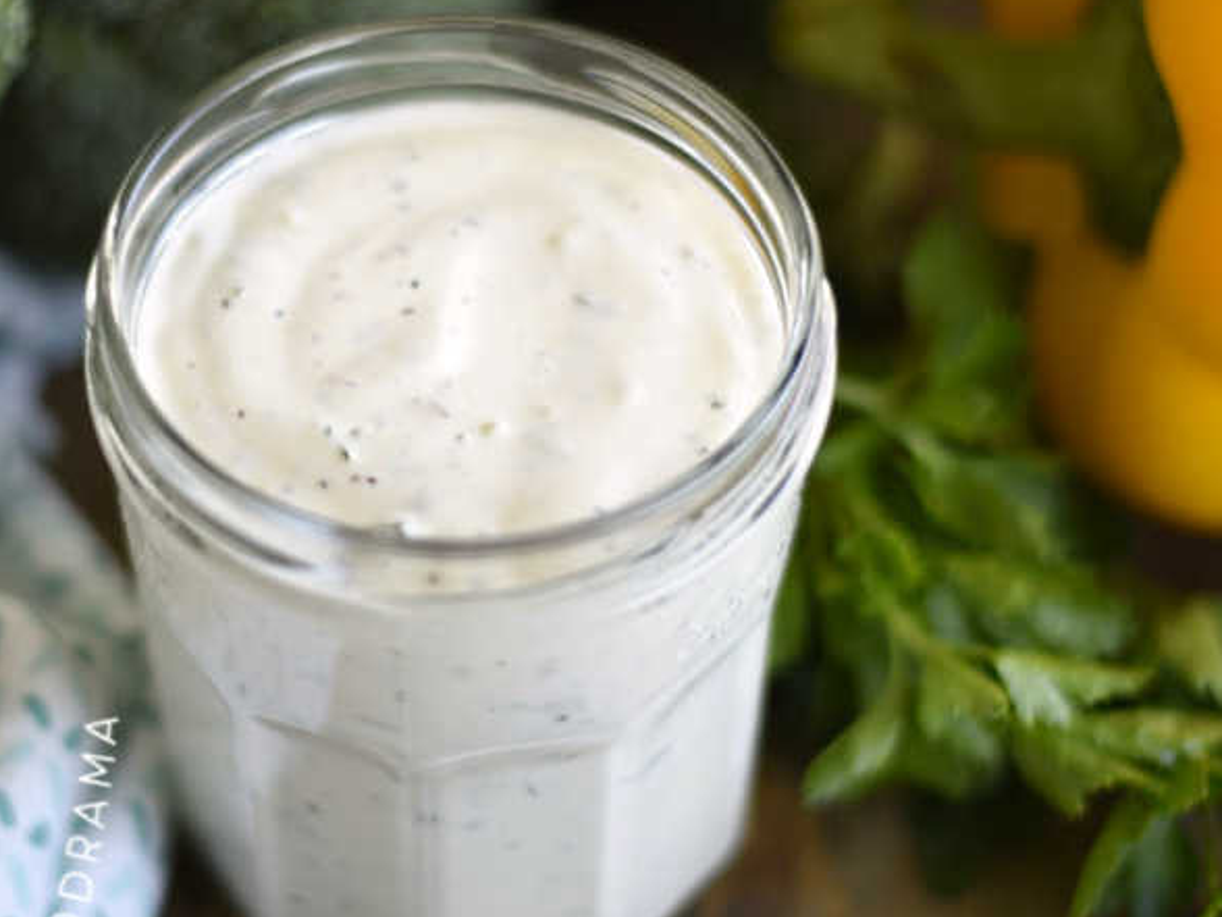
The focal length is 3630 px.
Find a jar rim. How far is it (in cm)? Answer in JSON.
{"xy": [458, 75], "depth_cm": 39.0}
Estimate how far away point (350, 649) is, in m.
0.346
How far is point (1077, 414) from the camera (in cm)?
42.8
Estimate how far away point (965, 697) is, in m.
0.380
